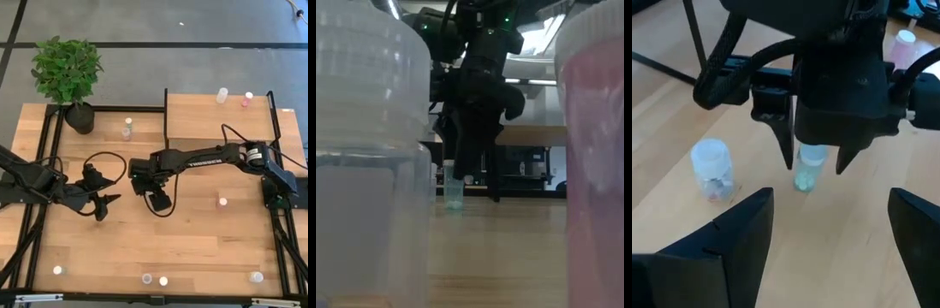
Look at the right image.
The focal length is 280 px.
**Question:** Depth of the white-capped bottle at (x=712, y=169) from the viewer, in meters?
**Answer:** Around 0.237 meters.

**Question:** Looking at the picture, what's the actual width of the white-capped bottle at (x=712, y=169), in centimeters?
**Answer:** Maybe 3.3 centimeters.

